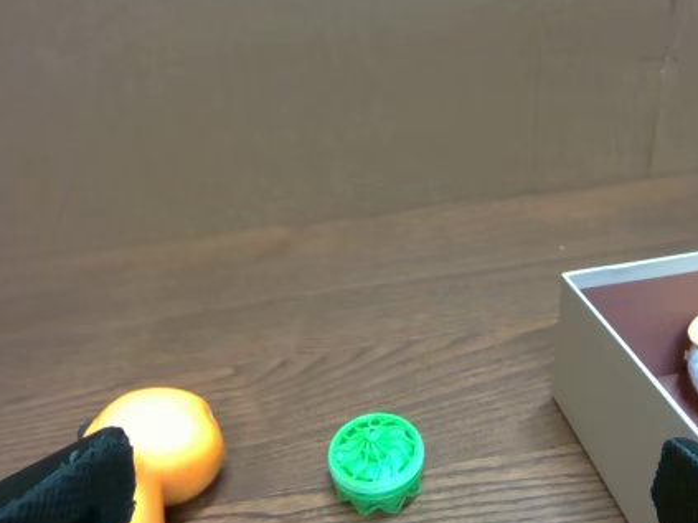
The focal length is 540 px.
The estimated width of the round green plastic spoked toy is 5 cm.
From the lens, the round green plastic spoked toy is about 29 cm away.
